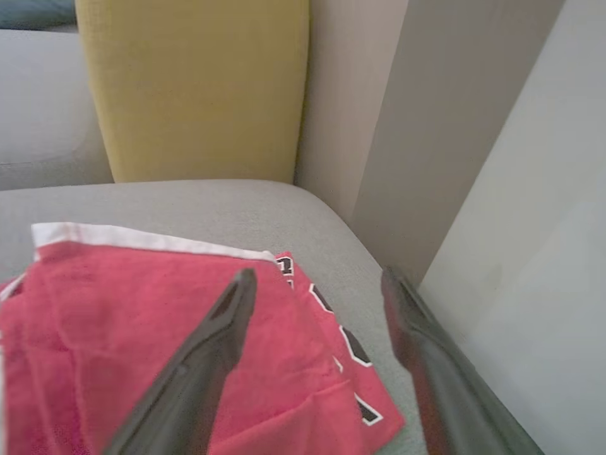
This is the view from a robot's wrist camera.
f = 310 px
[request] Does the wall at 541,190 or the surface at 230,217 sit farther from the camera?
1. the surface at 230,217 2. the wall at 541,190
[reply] 2
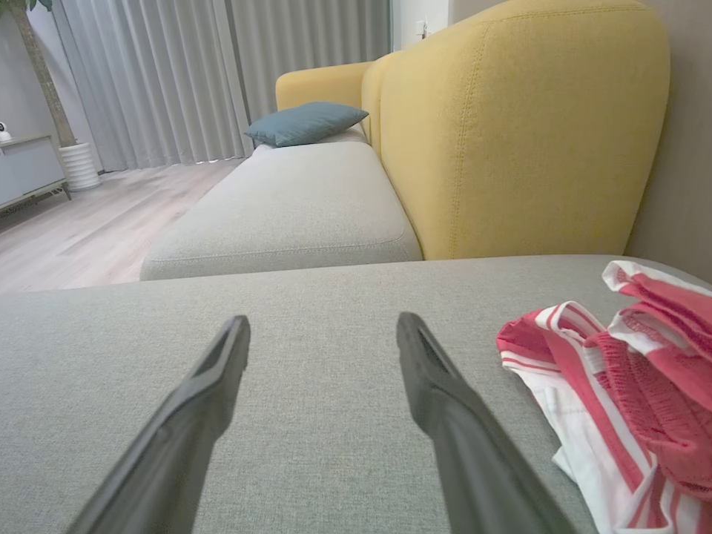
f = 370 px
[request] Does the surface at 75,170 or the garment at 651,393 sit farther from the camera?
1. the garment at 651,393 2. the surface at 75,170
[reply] 2
